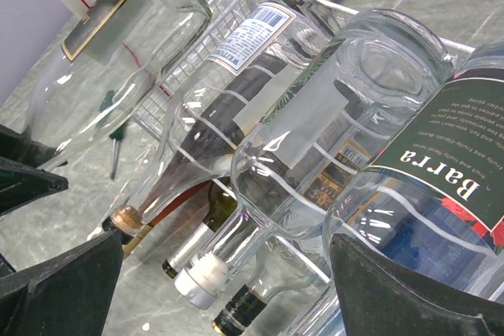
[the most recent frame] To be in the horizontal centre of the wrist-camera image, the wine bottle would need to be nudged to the left.
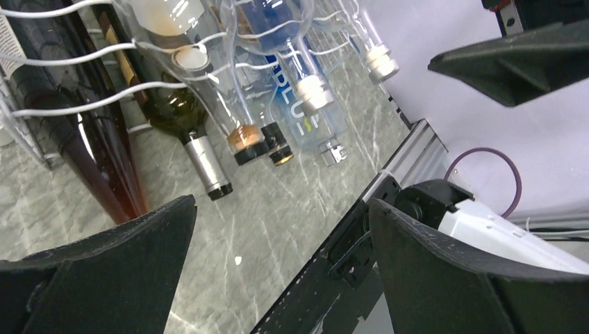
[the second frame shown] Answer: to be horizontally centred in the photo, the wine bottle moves right.
